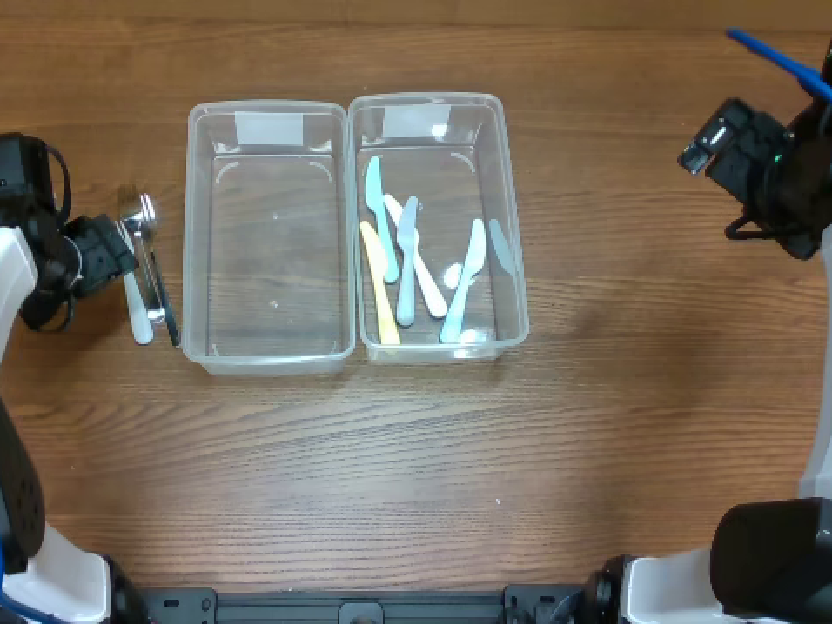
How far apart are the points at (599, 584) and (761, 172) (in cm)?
38.1
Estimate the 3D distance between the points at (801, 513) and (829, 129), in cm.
29.8
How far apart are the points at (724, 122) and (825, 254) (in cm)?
20.6
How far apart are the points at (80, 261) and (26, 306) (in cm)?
7.4
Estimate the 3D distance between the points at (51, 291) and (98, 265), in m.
0.056
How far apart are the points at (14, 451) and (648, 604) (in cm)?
50.2
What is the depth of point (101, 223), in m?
0.821
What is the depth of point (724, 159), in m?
0.649
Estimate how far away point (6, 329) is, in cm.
55.2
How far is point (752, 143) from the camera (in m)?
0.646
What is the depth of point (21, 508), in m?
0.470
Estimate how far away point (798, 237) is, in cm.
65.5
